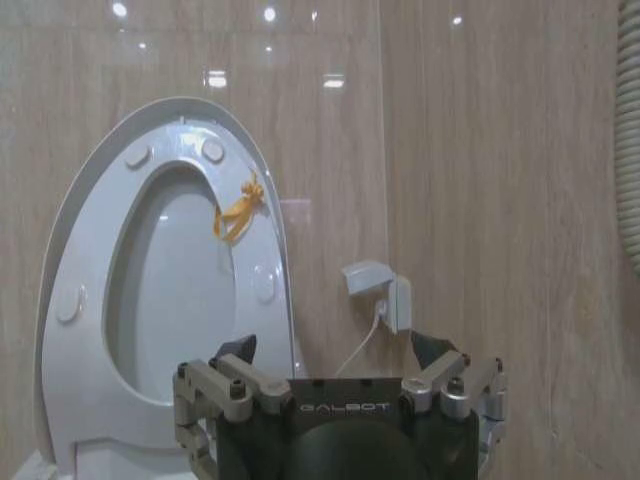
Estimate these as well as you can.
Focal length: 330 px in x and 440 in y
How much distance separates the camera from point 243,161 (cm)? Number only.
57.5
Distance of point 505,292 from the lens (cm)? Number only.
42.0
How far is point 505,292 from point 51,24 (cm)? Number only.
105.6
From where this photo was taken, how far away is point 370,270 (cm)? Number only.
75.2
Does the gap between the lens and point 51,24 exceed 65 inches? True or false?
False.
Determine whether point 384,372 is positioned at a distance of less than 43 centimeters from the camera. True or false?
False.
